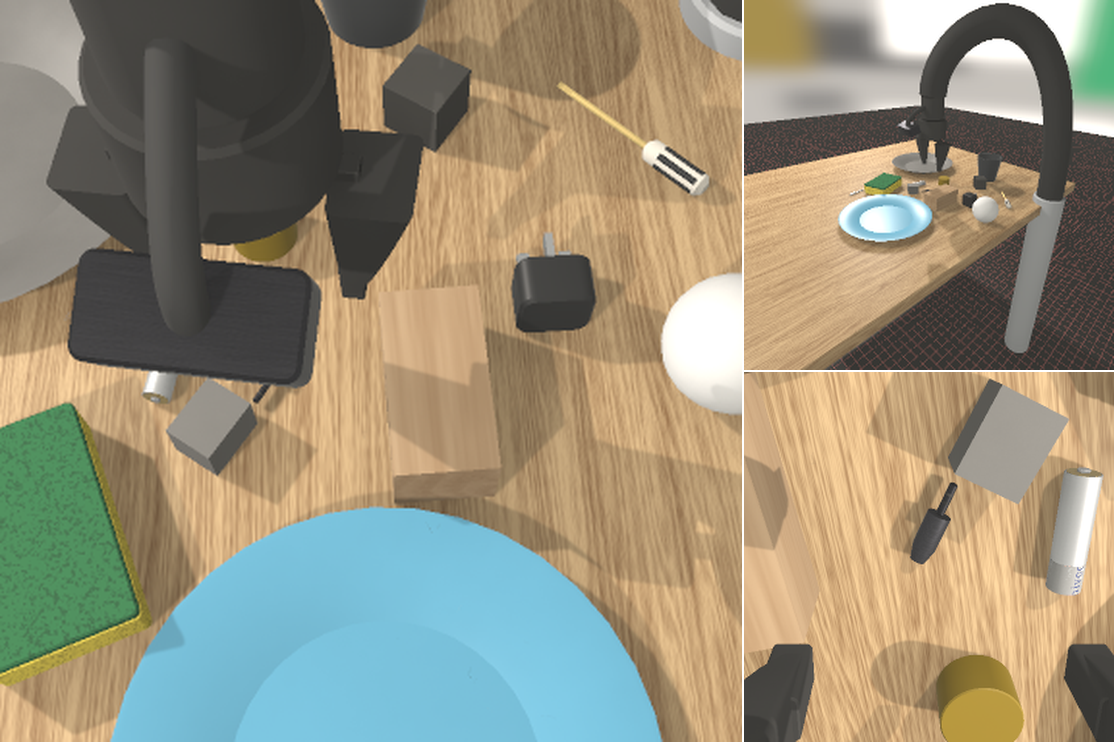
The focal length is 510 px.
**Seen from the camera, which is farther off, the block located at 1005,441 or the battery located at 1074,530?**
battery

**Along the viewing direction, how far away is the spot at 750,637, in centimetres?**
18.1

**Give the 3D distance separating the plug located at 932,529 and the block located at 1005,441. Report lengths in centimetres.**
4.7

